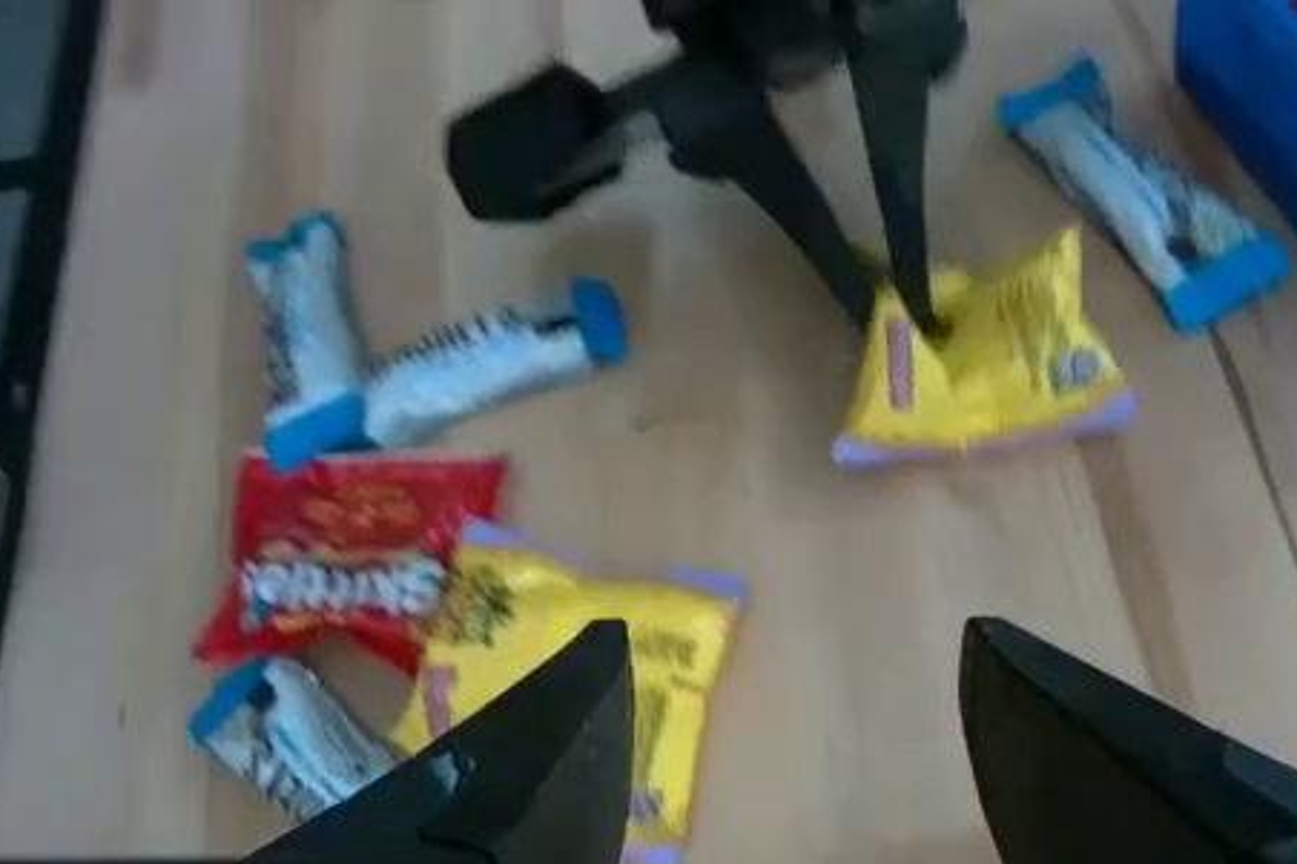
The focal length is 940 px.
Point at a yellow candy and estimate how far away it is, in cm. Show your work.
Position in the image: (1020, 383)
Endpoints: (853, 407), (1090, 328)
Span in pixels = √((1090 - 853)² + (407 - 328)²) = 250 px
Physical span ≈ 6.4 cm
Depth = focal length × physical span / span in pixels = 940 × 6.4 / 250 = 24.1 cm
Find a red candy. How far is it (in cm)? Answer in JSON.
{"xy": [345, 529], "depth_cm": 26.0}
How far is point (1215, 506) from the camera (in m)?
0.240
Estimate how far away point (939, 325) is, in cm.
25.1
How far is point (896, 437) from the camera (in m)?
0.240
